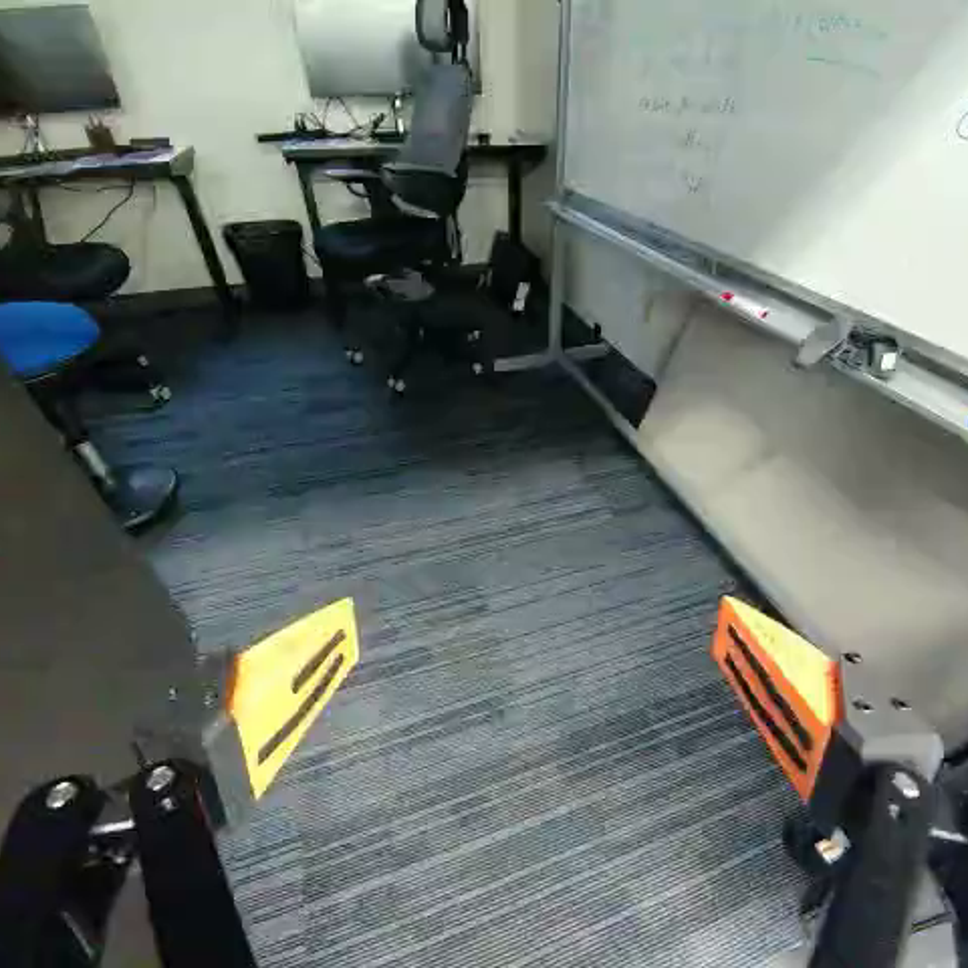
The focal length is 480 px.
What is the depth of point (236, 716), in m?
0.12
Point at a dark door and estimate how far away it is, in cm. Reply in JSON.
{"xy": [7, 525], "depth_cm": 58.5}
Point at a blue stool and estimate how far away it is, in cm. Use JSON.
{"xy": [41, 339], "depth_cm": 105.7}
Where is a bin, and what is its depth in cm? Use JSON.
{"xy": [267, 263], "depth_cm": 248.4}
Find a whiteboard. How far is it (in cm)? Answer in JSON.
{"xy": [872, 160], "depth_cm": 70.5}
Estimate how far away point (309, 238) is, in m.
2.65
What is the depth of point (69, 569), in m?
0.71
